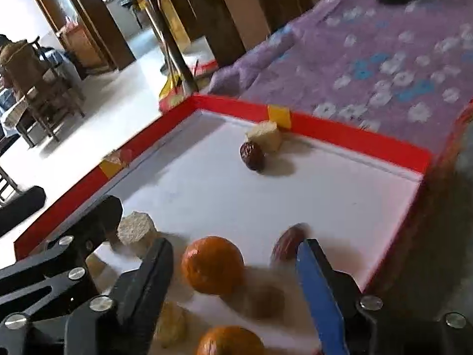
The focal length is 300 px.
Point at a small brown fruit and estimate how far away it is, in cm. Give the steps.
Position in the image: (253, 156)
Edge pixels: (243, 143), (262, 168)
Span in pixels = √((262 − 243)² + (168 − 143)²) = 31 px
Actual span ≈ 2.6 cm
Distance = focal length × actual span / span in pixels = 300 × 2.6 / 31 = 25.2 cm
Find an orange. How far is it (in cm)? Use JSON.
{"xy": [230, 354], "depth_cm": 11.8}
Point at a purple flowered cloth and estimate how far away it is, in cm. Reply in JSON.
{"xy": [397, 71], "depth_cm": 28.0}
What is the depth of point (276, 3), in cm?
135.9
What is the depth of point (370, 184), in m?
0.20
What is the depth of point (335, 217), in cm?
18.7
